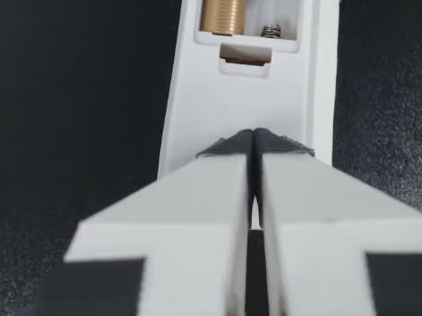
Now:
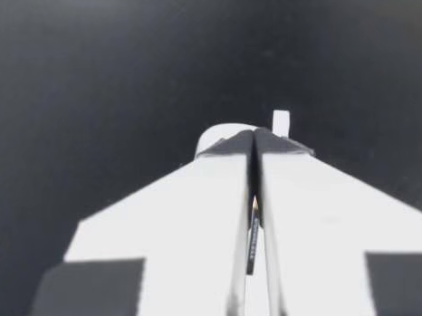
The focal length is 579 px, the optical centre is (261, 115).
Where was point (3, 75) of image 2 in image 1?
out of view
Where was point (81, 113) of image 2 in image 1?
out of view
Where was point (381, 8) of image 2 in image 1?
out of view
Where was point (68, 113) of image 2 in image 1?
out of view
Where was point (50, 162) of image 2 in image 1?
out of view
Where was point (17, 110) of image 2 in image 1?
out of view
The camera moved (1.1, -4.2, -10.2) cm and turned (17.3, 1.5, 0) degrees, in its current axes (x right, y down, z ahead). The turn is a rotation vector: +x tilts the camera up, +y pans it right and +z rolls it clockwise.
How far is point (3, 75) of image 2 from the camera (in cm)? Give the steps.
Match in image 1: out of view, so can't triangulate
Depth by eye ≈ 33.8 cm
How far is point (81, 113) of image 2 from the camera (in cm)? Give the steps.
Match in image 1: out of view, so can't triangulate
Depth by eye ≈ 33.0 cm
